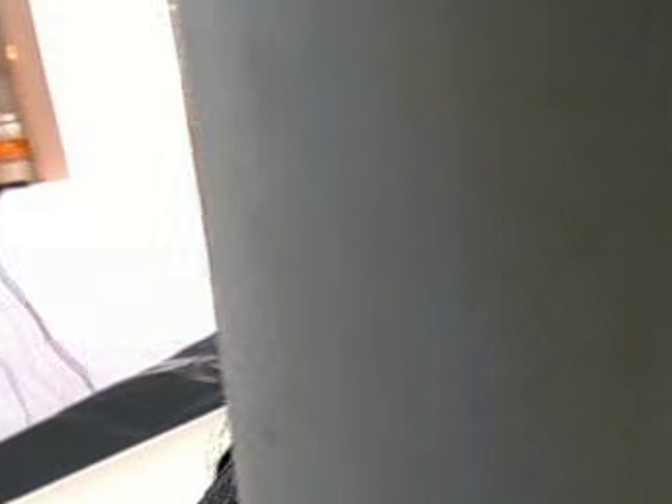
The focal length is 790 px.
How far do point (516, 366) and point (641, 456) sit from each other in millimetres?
10

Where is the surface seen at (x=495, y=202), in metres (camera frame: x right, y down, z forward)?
(0.010, -0.003, 0.047)

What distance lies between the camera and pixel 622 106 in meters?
0.044

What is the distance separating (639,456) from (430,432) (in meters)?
0.014

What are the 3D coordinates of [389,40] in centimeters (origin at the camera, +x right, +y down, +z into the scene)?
(0.3, -1.2, 4.7)

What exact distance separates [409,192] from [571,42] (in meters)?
0.013

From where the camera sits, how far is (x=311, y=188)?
5.1cm

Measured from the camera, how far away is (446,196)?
0.047 metres

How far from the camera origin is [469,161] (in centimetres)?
4.7

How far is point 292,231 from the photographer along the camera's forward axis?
52mm

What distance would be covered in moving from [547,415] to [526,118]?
0.019 metres

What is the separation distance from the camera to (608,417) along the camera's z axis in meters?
0.048

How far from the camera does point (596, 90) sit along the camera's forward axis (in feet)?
0.146

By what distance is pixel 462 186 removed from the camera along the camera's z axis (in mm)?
47

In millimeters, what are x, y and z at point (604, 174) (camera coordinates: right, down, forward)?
(16, -4, 45)

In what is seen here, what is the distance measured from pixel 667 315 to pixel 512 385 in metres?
0.010

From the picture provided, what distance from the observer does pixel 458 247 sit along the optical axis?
48 millimetres

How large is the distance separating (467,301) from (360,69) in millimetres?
16
